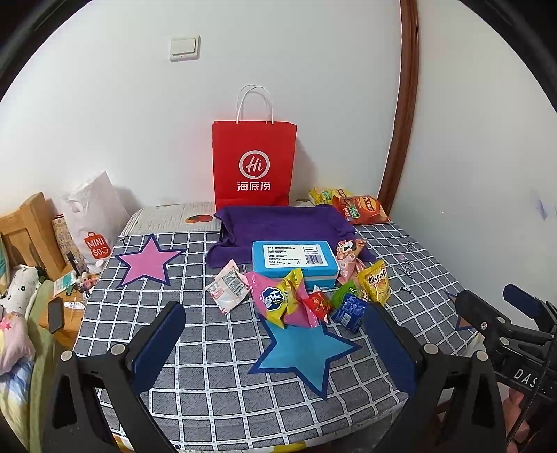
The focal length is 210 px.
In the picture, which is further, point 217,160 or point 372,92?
point 372,92

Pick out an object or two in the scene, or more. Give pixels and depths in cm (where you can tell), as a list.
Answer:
- black phone (55, 315)
- blue rectangular box (295, 263): 37.9 cm
- grey checked counter (216, 348): 27.9 cm

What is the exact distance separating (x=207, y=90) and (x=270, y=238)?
0.475 m

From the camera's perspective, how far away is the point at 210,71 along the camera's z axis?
0.451 metres

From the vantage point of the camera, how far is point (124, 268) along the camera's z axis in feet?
1.298

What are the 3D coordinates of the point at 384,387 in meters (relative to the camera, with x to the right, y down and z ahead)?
(0.161, 0.215, 0.232)

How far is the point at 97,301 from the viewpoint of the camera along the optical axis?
300 mm

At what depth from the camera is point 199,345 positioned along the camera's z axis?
11.06 inches

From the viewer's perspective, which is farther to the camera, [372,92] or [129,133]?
[372,92]

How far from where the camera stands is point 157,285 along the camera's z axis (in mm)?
370

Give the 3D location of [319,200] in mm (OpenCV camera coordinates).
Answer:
(146, -137, 691)

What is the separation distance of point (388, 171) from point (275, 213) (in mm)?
552

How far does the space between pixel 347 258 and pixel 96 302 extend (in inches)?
19.75

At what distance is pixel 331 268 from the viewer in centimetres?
37.7

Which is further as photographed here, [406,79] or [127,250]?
[406,79]

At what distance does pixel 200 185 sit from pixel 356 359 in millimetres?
653

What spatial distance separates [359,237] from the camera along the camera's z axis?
1.874 feet

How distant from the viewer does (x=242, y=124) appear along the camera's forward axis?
48.7 centimetres
